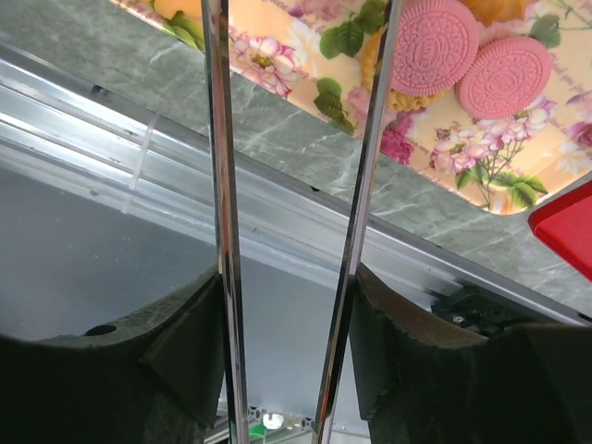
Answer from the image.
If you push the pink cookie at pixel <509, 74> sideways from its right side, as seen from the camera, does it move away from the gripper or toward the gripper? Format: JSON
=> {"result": "toward the gripper"}
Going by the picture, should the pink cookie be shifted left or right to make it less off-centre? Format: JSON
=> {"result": "left"}
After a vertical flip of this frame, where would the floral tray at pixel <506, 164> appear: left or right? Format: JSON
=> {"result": "right"}
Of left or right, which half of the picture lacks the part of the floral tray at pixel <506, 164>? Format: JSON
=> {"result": "left"}
